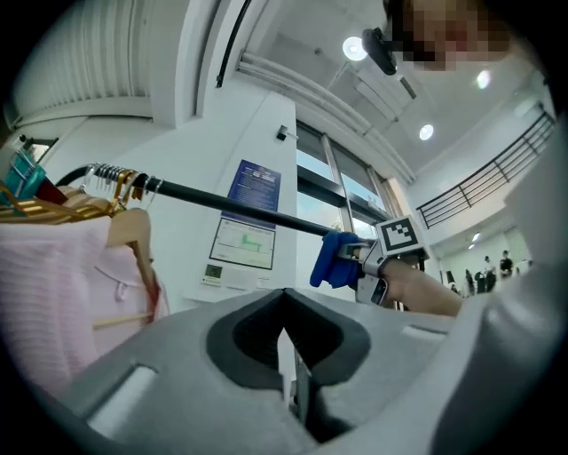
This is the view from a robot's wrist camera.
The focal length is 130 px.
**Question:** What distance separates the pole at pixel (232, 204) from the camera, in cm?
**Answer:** Approximately 22.3 cm.

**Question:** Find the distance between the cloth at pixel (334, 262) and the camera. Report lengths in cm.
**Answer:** Approximately 27.9 cm.

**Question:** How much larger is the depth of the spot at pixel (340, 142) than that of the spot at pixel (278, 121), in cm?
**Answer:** Approximately 149.3 cm.

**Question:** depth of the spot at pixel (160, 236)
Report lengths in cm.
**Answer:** Approximately 46.4 cm.

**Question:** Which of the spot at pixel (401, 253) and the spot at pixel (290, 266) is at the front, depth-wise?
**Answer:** The spot at pixel (401, 253).

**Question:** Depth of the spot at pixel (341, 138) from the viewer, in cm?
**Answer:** Approximately 271.8 cm.

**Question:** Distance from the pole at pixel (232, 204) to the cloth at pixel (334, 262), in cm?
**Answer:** Approximately 23.9 cm.

